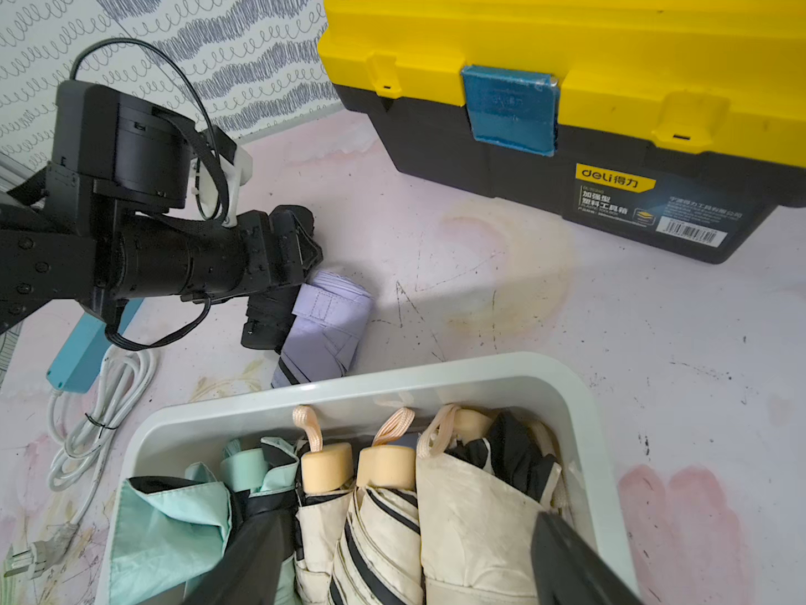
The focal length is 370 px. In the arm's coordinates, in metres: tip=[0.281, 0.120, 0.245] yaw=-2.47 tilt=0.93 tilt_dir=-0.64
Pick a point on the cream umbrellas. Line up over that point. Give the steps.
Cream umbrellas: at (475, 518)
Spot straight below the gripper: (473, 523)
Error right in the picture: about 0.002 m
Error up in the picture: about 0.002 m
Picture right, in the arm's axes = (cos(yaw), sin(yaw)) = (cos(-2.47), sin(-2.47)) = (-0.783, -0.622)
Picture up, in the arm's axes = (-sin(yaw), cos(yaw)) = (0.622, -0.783)
Move = error right * picture right + error up * picture up = 0.002 * (-0.783, -0.622) + 0.002 * (0.622, -0.783) = (0.000, -0.003) m
New position = tip + move = (0.281, 0.120) + (0.000, -0.003) = (0.281, 0.117) m
Length of the move = sqrt(0.000^2 + (-0.003)^2) = 0.003 m
Lined up to begin with (within 0.02 m)? 0.003 < 0.02, so yes
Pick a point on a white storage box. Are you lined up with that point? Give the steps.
White storage box: at (393, 385)
Spot straight below the gripper: (473, 523)
Error right in the picture: about -0.036 m
Error up in the picture: about 0.063 m
Picture right, in the arm's axes = (cos(yaw), sin(yaw)) = (cos(-2.47), sin(-2.47)) = (-0.783, -0.622)
Picture up, in the arm's axes = (-sin(yaw), cos(yaw)) = (0.622, -0.783)
Move = error right * picture right + error up * picture up = -0.036 * (-0.783, -0.622) + 0.063 * (0.622, -0.783) = (0.067, -0.027) m
New position = tip + move = (0.281, 0.120) + (0.067, -0.027) = (0.348, 0.093) m
Length of the move = sqrt(0.067^2 + (-0.027)^2) = 0.072 m
Lined up (within 0.02 m)? 0.072 >= 0.02, so no
